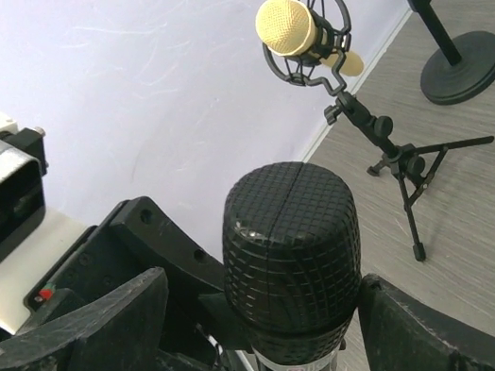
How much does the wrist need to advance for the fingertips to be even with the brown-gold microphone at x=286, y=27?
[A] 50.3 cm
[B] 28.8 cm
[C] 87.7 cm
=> [B] 28.8 cm
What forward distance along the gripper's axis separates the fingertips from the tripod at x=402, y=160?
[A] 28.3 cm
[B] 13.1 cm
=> [A] 28.3 cm
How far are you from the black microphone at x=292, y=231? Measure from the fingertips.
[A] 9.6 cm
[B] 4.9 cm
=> [B] 4.9 cm
